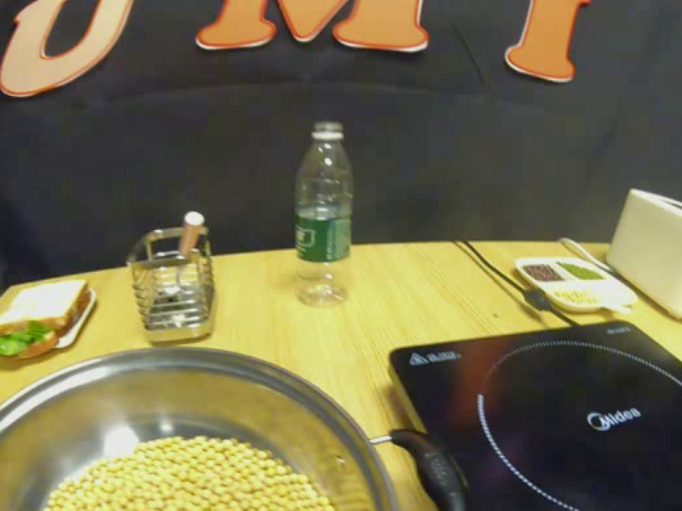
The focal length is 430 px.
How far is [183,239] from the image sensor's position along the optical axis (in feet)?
1.20

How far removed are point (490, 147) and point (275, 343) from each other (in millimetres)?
534

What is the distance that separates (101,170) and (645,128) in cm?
102.4

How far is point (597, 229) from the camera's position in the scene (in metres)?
0.79

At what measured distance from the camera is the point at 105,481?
0.22 m

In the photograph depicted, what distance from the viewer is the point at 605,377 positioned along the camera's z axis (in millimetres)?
263

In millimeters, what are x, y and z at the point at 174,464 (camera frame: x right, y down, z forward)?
(-121, 146, 234)

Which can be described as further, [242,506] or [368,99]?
[368,99]

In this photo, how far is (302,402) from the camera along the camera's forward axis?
232 mm

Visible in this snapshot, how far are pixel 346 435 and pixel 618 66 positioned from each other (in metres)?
0.86

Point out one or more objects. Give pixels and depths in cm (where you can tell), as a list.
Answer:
- water bottle (323, 212)
- black induction cooktop (610, 455): 18.9 cm
- plate (72, 331)
- wire holder (174, 281)
- wooden table (373, 310): 47.3 cm
- steel pot (124, 376): 25.8 cm

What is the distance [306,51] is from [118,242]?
467mm

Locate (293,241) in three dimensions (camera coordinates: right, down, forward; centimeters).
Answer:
(-8.3, -3.0, 73.4)

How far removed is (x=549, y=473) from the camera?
0.599 ft

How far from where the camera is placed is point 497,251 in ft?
2.16

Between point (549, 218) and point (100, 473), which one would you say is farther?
point (549, 218)

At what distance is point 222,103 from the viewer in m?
0.62

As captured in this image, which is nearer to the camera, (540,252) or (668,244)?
(668,244)
